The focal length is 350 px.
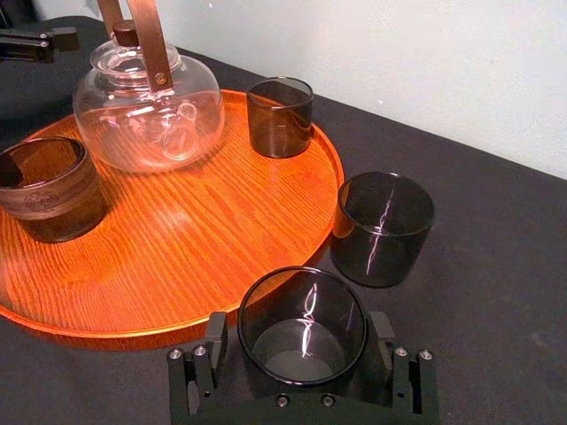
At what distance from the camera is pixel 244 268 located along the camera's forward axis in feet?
0.851

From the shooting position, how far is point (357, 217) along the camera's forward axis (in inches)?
11.17

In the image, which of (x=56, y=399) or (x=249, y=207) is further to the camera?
(x=249, y=207)

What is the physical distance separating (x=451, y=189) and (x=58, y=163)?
35.8 centimetres

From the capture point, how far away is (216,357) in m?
0.154

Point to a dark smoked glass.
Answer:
[302,328]

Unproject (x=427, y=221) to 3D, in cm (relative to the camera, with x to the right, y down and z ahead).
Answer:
(9.4, 0.3, 23.1)

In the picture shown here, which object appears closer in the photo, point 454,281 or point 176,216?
point 454,281

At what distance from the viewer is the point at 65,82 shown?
1.646 ft

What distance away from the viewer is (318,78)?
470 mm

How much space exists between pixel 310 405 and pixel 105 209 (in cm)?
25.4

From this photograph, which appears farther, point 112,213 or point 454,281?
point 112,213

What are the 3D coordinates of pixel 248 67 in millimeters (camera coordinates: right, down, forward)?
(-57, -233, 537)

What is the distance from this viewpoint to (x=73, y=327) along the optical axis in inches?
8.89

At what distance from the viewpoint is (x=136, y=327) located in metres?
0.226

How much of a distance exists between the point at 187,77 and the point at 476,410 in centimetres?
33.4

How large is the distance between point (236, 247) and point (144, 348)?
0.096m

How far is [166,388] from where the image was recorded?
203 millimetres
